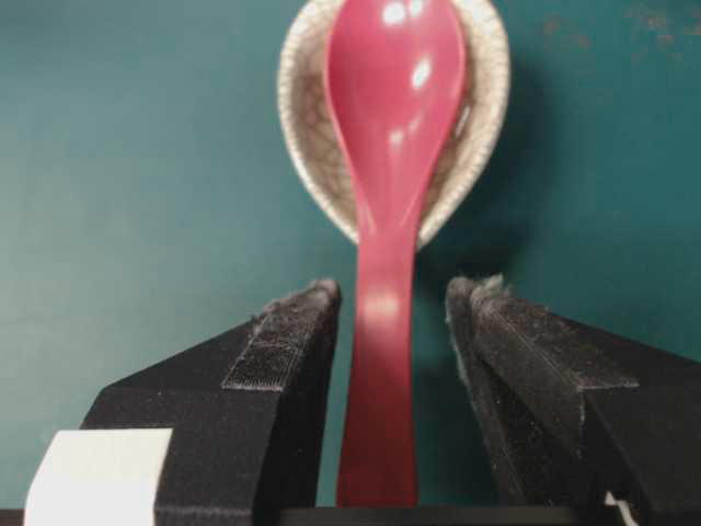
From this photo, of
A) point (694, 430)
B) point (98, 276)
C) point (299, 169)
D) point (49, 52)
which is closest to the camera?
point (694, 430)

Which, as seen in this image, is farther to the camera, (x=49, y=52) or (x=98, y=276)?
(x=49, y=52)

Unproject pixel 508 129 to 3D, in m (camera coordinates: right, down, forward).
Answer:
(0.048, -0.042, 0.209)

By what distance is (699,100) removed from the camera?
0.204 m

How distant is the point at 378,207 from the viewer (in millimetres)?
179

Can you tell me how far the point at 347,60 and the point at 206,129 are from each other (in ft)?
0.176

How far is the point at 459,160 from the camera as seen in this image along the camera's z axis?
0.609ft

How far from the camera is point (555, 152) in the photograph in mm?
205

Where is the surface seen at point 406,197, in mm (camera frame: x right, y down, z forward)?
(15, -19, 177)

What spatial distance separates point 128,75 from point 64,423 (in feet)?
0.378

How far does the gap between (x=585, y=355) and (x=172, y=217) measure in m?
0.144

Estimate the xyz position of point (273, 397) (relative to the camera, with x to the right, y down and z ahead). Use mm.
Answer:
(-9, 16, 91)

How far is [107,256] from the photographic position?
212 mm

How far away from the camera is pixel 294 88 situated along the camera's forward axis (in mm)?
194

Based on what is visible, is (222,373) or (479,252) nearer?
(222,373)

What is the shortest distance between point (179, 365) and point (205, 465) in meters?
0.027

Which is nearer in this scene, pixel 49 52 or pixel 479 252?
pixel 479 252

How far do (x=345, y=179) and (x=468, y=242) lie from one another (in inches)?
1.51

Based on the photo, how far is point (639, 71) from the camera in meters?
0.211

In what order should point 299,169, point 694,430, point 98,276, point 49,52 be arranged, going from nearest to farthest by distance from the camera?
point 694,430 → point 299,169 → point 98,276 → point 49,52

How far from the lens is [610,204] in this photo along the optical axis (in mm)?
196

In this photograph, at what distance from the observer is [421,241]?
0.176 metres

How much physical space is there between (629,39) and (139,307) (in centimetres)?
16.6
